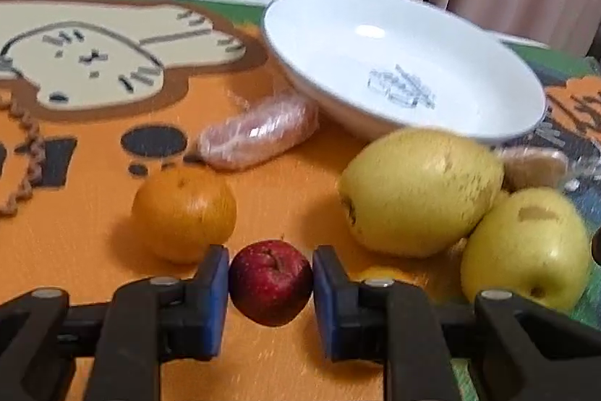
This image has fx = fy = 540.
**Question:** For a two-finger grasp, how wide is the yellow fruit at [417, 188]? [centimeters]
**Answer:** I'd put it at 7.0 centimetres.

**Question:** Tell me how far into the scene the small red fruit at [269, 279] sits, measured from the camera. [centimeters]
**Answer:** 12.7 centimetres, roughly.

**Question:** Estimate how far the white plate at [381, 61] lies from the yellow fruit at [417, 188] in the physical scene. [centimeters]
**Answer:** About 20.4 centimetres, straight-line.

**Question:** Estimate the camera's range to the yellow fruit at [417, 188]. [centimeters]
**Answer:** Close to 22.3 centimetres.

